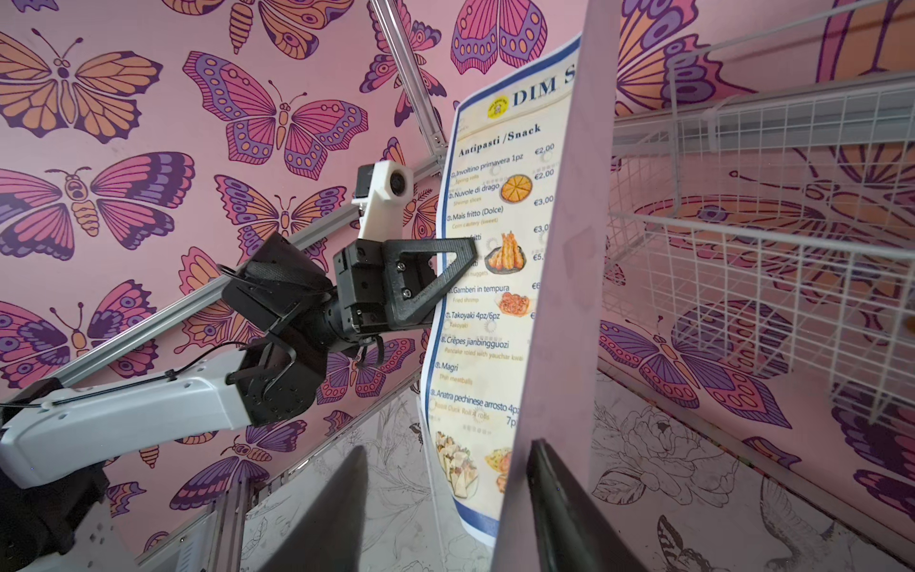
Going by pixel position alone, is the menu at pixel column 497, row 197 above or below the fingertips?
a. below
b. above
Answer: b. above
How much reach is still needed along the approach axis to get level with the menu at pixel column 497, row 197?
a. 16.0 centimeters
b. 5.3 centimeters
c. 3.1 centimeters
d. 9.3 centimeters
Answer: a. 16.0 centimeters
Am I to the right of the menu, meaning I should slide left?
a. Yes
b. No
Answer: b. No
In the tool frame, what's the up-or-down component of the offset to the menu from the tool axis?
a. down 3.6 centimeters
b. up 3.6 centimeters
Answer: b. up 3.6 centimeters
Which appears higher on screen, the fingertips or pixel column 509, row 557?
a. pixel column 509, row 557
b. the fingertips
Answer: b. the fingertips
